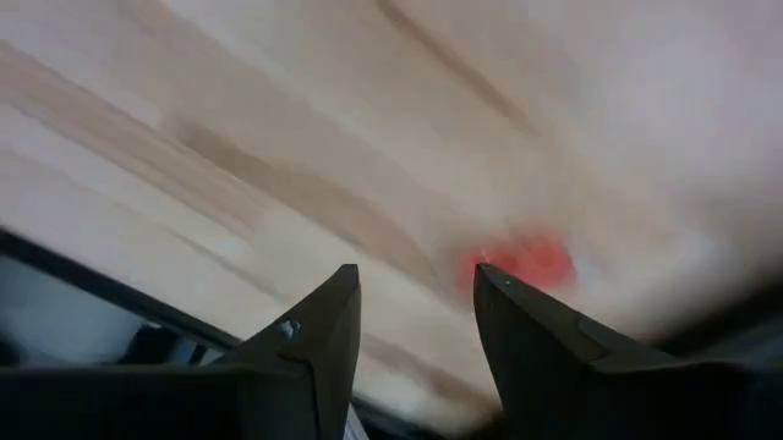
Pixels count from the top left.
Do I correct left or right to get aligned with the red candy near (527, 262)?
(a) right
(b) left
(a) right
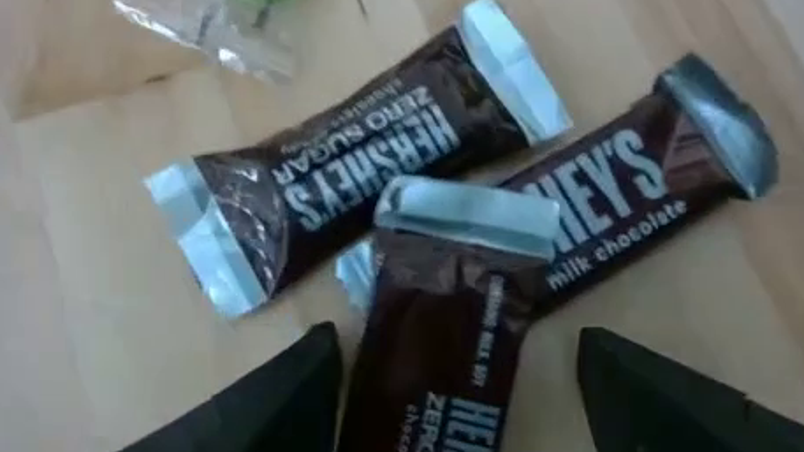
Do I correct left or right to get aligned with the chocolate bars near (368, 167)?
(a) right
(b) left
(b) left
